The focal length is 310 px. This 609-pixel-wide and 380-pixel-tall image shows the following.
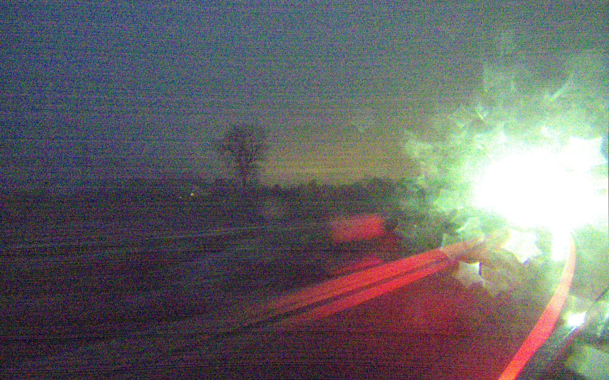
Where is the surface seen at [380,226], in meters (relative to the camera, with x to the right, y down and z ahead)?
(2.52, 1.20, 9.87)

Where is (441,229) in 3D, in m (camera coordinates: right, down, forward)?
(4.80, 1.42, 10.70)

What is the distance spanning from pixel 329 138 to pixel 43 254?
23.1 ft

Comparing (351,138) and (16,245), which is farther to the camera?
(16,245)

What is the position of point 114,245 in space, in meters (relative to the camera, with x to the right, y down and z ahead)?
(-4.47, 1.38, 7.56)

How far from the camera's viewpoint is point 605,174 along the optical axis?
3930 cm

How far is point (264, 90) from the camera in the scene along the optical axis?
5.40 feet

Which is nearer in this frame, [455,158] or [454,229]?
[454,229]

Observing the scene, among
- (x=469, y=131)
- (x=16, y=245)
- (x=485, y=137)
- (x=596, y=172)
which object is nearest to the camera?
(x=16, y=245)

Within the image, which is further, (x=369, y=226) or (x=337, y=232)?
(x=369, y=226)

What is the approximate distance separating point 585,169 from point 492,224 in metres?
51.0

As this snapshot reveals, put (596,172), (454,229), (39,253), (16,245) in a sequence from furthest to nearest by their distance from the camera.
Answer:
(596,172)
(454,229)
(16,245)
(39,253)

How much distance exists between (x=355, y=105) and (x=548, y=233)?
1121 cm

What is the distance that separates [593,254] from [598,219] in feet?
36.1

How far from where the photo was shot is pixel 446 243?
8.79 meters

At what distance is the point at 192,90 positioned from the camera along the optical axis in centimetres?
139

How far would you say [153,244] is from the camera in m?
7.92

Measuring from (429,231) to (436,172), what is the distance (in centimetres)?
6492

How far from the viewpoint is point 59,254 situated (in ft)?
21.8

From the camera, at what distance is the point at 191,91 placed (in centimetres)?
129

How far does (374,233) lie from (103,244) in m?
7.27

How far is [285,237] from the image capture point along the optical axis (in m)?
8.97

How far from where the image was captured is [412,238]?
932 centimetres
